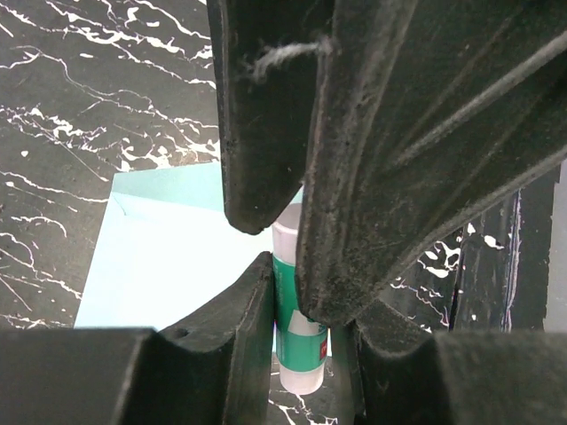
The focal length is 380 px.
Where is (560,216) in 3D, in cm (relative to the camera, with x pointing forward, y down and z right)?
(46.0, 0.6, 35.1)

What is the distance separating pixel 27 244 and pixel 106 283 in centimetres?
6.4

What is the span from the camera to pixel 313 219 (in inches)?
2.65

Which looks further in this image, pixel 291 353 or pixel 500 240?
pixel 500 240

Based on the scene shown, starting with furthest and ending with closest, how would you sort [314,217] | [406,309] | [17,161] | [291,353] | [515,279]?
[515,279] > [406,309] > [17,161] > [291,353] > [314,217]

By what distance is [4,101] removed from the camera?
0.322 metres

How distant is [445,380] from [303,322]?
94mm

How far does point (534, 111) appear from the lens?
71 mm

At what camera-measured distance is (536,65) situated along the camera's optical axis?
0.058m

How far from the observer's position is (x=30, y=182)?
1.023ft

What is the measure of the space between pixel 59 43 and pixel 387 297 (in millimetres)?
376

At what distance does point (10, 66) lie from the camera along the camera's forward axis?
1.081ft

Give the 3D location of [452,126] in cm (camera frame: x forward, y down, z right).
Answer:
(6.3, -1.4, 2.8)

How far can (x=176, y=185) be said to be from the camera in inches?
13.36

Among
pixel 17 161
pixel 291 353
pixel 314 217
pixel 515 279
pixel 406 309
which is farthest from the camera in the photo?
pixel 515 279

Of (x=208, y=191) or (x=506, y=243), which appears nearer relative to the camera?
(x=208, y=191)

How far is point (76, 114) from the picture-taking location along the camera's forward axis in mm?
334

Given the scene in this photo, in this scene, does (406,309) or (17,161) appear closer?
(17,161)

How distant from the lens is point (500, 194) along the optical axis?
7.1cm

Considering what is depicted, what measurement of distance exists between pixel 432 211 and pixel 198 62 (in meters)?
0.354

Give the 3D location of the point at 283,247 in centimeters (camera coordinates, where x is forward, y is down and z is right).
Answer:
(11.5, 1.0, 0.0)

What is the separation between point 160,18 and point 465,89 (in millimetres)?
388
